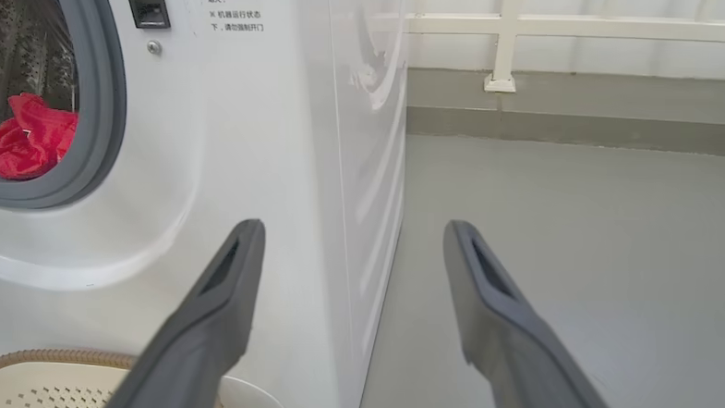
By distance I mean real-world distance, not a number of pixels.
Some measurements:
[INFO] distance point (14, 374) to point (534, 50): 1.089m
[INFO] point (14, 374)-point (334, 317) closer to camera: point (334, 317)
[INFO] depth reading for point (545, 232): 0.756m
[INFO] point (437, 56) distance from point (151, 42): 0.897m
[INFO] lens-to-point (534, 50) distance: 1.034m
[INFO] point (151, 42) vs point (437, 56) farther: point (437, 56)
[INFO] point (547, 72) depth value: 1.078m
